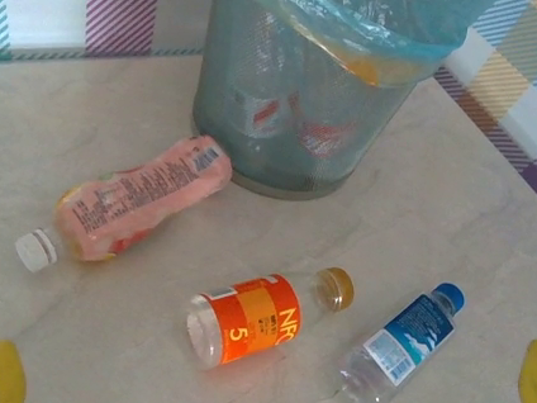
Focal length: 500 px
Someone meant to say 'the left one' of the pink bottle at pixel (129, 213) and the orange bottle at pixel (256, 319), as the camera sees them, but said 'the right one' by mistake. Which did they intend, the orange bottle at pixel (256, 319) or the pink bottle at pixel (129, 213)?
the pink bottle
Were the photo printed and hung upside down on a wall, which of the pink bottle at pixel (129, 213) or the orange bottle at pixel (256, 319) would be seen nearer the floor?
the pink bottle
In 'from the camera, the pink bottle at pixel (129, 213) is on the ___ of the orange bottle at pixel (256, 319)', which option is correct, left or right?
left
